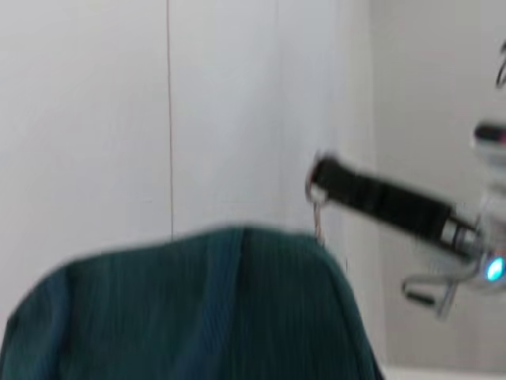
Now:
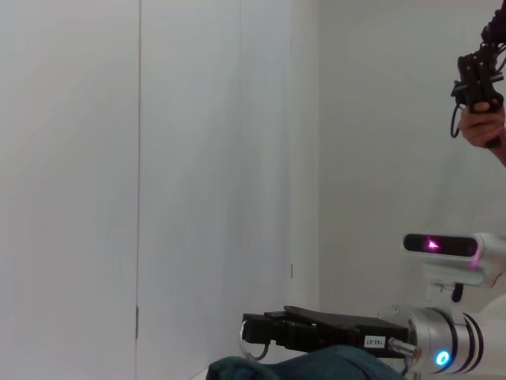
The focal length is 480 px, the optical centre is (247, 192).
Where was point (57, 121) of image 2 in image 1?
[82, 82]
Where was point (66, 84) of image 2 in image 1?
[90, 49]
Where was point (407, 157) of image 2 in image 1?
[469, 131]
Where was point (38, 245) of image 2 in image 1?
[67, 195]
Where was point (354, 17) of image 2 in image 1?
out of view
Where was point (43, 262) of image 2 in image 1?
[73, 211]
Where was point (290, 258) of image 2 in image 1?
[344, 238]
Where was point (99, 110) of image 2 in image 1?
[124, 75]
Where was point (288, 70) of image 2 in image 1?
[334, 47]
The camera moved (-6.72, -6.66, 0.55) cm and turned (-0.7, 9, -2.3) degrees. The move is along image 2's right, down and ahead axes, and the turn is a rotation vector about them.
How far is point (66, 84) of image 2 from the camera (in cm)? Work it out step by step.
Match in image 1: (90, 49)
Lens distortion: small
With the camera's turn undone = (90, 49) rotated by (0.7, -9, 2.3) degrees = (7, 25)
Shift in x = 7 - 66 = -59 px
Pixels from centre = 7 - 247 = -240 px
Depth = (focal length * move right - pixels from centre * move ahead) / shift = (480 * (-6.72) - (-240) * 0.55) / (-59) = (-3225.6 - (-132)) / (-59) = -3093.6 / (-59) = 52.4 cm
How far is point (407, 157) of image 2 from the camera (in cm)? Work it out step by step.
Match in image 1: (469, 131)
Lens distortion: small
With the camera's turn undone = (469, 131) rotated by (0.7, -9, 2.3) degrees = (385, 136)
Shift in x = 385 - 407 = -22 px
Pixels from centre = 385 - 247 = 138 px
Depth = (focal length * move right - pixels from centre * move ahead) / shift = (480 * (-6.72) - 138 * 0.55) / (-22) = (-3225.6 - 75.9) / (-22) = -3301.5 / (-22) = 150.1 cm
